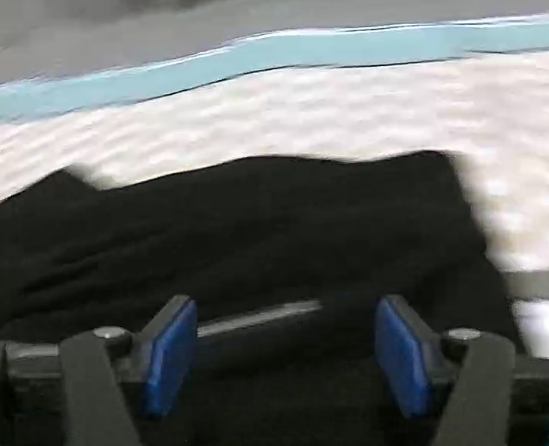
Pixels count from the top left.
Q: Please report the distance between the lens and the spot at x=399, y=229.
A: It's 276 mm away.
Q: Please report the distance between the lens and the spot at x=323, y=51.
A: It's 521 mm away.
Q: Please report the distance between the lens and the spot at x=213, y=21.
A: It's 643 mm away.
